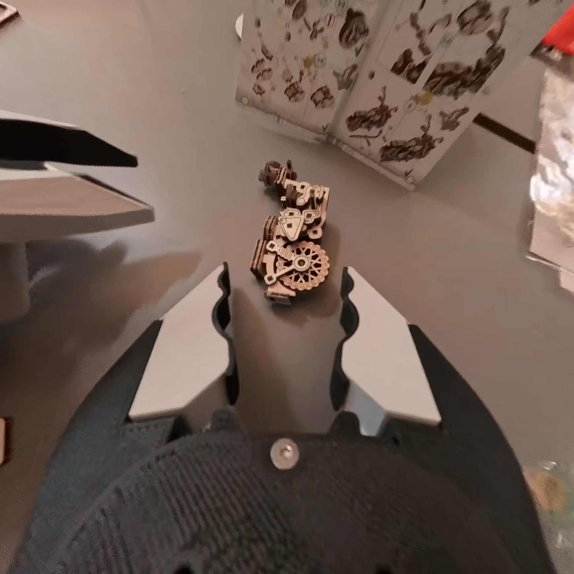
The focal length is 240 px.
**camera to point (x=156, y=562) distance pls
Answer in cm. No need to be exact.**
4 cm.

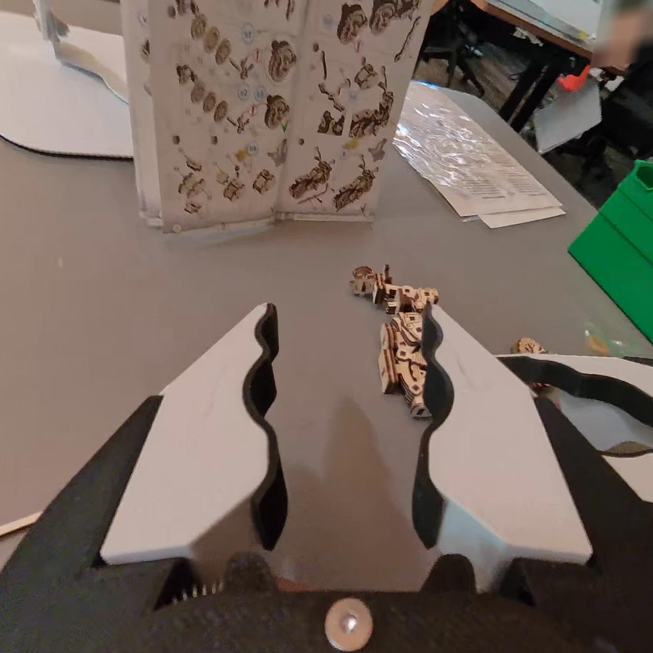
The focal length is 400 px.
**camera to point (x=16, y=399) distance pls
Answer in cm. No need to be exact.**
17 cm.

